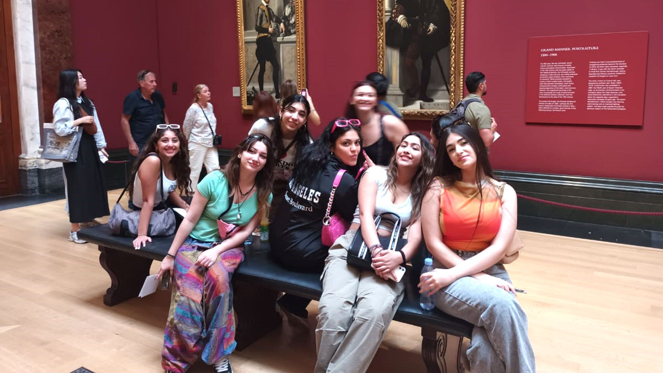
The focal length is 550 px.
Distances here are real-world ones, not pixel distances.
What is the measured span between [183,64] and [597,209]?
7.61 meters

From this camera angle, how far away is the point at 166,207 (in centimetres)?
448

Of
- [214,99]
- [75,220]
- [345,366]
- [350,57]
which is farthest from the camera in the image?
[214,99]

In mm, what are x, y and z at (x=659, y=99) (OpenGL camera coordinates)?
(3715, 981, -6180)

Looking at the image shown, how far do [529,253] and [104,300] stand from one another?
13.5 ft

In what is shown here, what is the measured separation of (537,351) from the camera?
3588 mm

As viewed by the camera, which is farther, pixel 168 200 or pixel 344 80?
pixel 344 80

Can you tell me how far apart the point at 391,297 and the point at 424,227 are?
1.46ft

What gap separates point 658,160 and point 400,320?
4.85m

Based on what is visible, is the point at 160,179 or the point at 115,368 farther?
the point at 160,179

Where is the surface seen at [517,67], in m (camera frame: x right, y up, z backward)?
(2.36, 1.51, -6.93)

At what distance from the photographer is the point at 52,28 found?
29.1 ft

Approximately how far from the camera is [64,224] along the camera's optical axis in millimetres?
7230

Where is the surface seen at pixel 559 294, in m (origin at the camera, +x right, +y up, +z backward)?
(1.90, -0.90, -4.54)

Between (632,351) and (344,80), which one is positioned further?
(344,80)

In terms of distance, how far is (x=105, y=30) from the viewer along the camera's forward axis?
981 cm

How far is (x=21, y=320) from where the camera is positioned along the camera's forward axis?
4152 mm

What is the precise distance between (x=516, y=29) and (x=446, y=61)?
3.15 ft

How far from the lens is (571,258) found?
548 cm

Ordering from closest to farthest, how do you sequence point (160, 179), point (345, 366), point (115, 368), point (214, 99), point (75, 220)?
point (345, 366), point (115, 368), point (160, 179), point (75, 220), point (214, 99)

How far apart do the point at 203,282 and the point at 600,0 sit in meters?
5.58

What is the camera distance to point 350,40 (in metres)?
8.23

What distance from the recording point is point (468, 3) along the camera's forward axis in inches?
281
